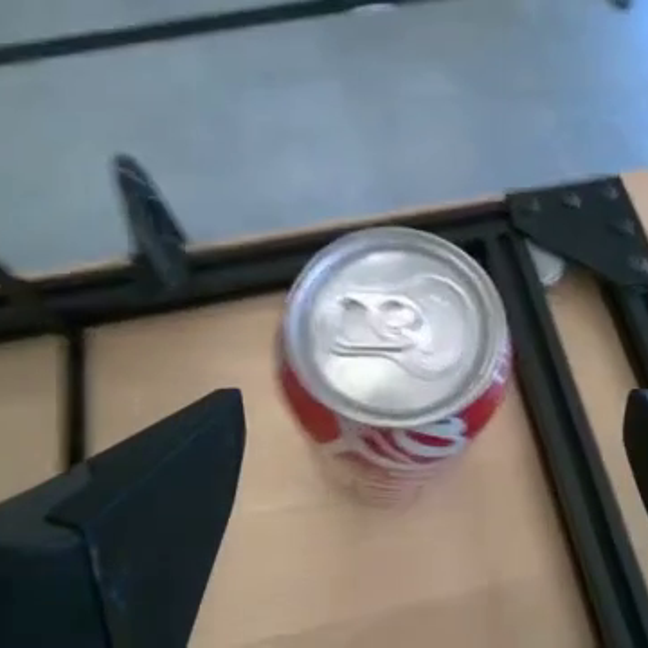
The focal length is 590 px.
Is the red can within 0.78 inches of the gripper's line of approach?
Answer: Yes
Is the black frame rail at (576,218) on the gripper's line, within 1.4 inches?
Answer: No
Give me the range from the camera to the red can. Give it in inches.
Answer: Roughly 5.8 inches
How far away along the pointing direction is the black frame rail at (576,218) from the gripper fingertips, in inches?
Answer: Roughly 7.1 inches
